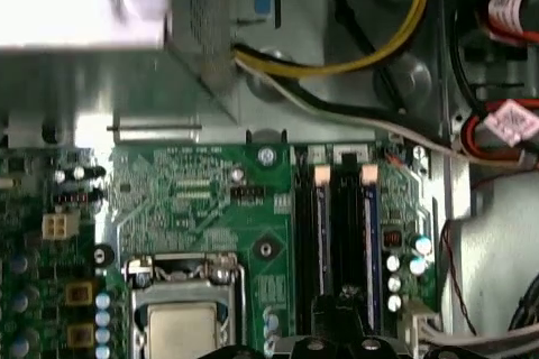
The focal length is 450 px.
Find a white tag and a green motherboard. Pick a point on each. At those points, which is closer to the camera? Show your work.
White tag: at (514, 123), depth ≈ 14.3 cm
Green motherboard: at (88, 252), depth ≈ 19.9 cm
Comparison: 14.3 < 19.9
Answer: white tag
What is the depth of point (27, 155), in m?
0.199
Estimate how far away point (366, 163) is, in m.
0.208
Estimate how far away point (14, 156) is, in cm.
19.9
